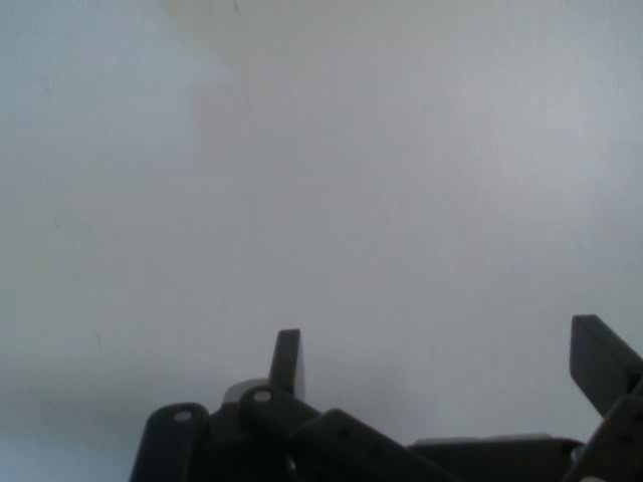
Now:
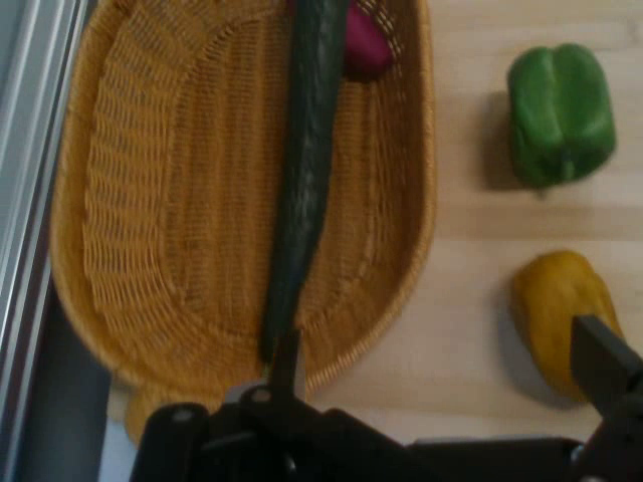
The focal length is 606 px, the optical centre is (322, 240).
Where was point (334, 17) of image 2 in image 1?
out of view
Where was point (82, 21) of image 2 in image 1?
out of view
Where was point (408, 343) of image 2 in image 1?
out of view
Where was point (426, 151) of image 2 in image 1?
out of view
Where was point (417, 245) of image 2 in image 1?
out of view
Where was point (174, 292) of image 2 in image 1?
out of view
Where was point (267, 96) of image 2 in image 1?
out of view
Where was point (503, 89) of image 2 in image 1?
out of view
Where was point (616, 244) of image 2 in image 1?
out of view
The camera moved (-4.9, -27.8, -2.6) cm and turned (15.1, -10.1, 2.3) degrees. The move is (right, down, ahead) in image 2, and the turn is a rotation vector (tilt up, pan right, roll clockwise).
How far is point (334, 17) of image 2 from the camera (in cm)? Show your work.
Same point in image 1: out of view, so can't triangulate
Estimated depth ≈ 41.4 cm
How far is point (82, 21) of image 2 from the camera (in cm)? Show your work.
Same point in image 1: out of view, so can't triangulate
Estimated depth ≈ 54.7 cm
